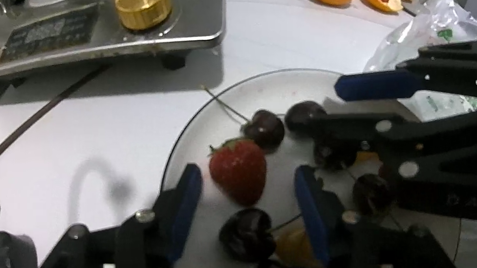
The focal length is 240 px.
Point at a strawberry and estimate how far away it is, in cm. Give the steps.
Pixel: (237, 166)
Edges: (219, 147), (262, 190)
Apparent span = sqrt((262 - 219)^2 + (190 - 147)^2) = 61 px
Real span: about 3.3 cm
Depth = focal length * real span / apparent span = 240 * 3.3 / 61 = 13.0 cm
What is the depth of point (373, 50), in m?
0.265
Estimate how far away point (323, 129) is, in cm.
12.7
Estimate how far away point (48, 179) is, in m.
0.138
